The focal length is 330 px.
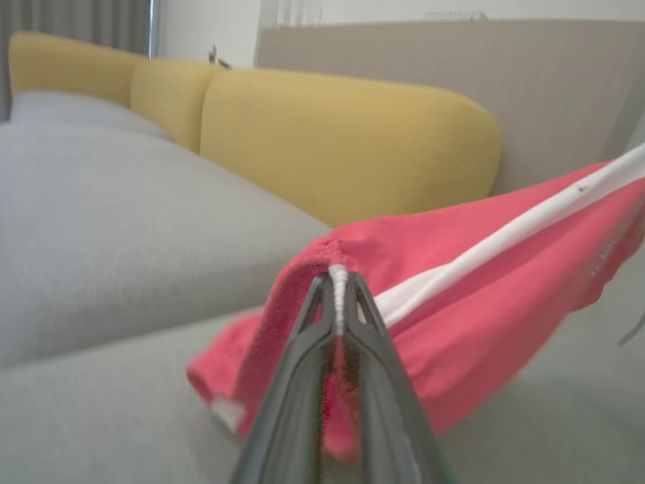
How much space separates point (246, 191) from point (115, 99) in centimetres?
197.7

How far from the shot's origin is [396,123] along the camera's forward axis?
0.676 m

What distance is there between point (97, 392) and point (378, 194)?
597mm

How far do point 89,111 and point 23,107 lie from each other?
239mm

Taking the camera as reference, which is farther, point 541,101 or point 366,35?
point 366,35

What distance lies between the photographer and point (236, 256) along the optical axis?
50.3cm

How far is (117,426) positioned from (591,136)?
902 millimetres

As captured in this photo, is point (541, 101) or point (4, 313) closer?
point (4, 313)

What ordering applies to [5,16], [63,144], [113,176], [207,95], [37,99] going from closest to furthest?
[113,176] < [63,144] < [207,95] < [37,99] < [5,16]

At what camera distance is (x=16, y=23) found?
2.350 metres

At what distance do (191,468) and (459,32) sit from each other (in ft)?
3.494

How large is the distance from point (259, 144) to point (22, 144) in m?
0.587

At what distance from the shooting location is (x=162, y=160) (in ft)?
2.881

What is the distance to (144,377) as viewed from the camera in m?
0.226

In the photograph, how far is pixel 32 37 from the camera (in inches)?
76.04

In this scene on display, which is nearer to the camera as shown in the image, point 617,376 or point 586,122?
point 617,376

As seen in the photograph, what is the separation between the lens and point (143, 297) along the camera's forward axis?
0.398m

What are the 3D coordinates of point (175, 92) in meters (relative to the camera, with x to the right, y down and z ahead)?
(-0.686, -0.697, 1.574)

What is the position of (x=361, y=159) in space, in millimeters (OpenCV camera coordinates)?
(88, -182, 736)

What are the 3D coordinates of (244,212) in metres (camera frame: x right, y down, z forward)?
(-0.149, -0.056, 0.639)

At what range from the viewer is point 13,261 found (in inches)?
15.34

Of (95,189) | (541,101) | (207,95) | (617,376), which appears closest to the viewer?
(617,376)

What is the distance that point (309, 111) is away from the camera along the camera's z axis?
0.873m
